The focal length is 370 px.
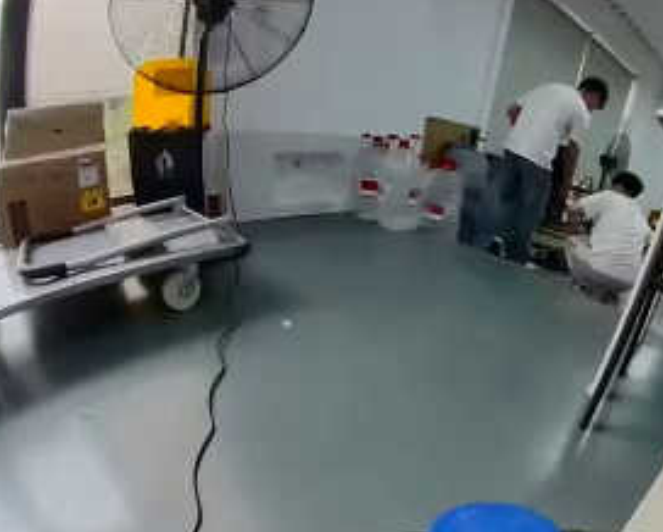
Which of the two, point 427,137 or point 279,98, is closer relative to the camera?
point 279,98

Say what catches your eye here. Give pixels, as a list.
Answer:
- flat cart (84,264)

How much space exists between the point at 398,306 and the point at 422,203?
3.892 ft

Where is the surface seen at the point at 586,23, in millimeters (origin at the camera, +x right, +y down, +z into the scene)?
(2595, -3099, 3461)

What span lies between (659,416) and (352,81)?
8.508 ft

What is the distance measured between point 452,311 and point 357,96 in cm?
186.6

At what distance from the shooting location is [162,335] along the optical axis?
45.15 inches

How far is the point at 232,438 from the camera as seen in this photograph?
29.47 inches

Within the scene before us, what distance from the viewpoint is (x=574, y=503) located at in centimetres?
48.8

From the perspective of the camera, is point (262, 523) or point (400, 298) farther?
point (400, 298)

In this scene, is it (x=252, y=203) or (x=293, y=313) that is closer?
(x=293, y=313)

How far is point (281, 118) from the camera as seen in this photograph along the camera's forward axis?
2.383m

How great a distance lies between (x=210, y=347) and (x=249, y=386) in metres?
0.224

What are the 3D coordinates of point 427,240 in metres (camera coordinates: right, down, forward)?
(0.548, -0.162, 2.169)

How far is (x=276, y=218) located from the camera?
2.463 meters

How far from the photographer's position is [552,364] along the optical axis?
943mm

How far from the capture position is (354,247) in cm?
194.1

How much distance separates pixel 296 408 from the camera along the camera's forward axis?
82.8 cm
